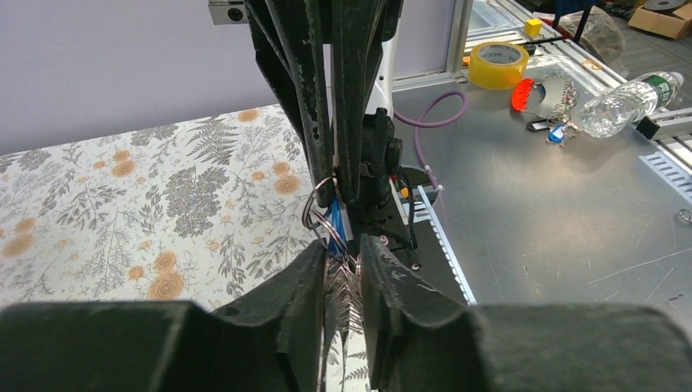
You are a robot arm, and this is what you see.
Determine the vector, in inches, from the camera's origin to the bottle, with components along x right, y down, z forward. (18.3, -6.5, 21.3)
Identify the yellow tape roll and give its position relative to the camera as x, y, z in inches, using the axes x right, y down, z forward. (11.5, -10.9, 26.7)
